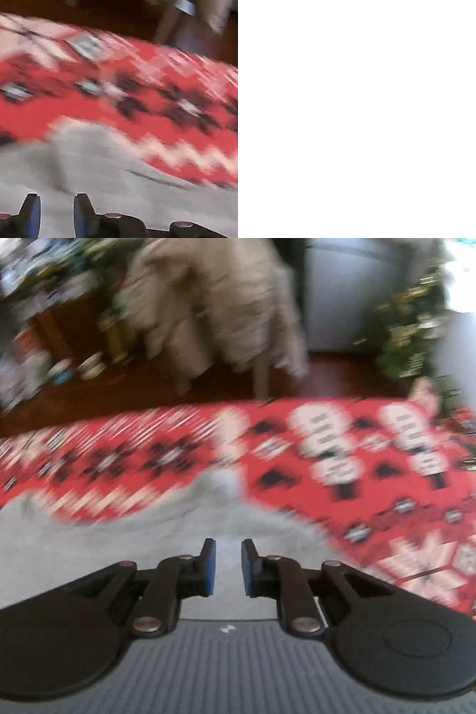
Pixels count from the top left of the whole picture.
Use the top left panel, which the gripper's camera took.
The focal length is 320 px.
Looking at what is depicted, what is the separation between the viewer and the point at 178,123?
0.309 m

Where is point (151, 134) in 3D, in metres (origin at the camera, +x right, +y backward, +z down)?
(0.029, -0.289, 0.013)

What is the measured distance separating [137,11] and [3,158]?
1168 millimetres

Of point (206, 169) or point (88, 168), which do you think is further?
point (206, 169)

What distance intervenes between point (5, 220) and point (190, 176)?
0.210 metres

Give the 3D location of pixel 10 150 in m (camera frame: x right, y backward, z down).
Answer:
(-0.078, -0.224, 0.023)

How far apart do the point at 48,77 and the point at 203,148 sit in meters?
0.159

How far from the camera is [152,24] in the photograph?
1.243 meters

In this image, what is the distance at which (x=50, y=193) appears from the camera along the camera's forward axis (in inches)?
8.52

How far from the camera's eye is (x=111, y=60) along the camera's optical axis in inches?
12.76

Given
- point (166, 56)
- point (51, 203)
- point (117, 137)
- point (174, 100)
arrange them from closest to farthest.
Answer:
point (51, 203)
point (117, 137)
point (174, 100)
point (166, 56)

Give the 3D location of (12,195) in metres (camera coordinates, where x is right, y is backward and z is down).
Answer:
(-0.071, -0.205, 0.052)

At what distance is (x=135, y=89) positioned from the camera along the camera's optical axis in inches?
12.33

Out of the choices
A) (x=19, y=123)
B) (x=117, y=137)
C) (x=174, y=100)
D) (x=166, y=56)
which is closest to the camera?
(x=19, y=123)

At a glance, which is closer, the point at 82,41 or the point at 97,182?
the point at 97,182

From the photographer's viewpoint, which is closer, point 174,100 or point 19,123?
point 19,123

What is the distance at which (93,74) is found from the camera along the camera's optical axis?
1.002 ft

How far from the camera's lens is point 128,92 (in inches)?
12.13

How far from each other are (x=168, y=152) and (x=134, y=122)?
0.041 m

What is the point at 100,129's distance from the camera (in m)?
0.250

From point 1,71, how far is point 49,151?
0.095m

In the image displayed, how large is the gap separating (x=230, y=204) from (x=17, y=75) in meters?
0.218

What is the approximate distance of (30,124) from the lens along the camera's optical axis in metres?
0.251
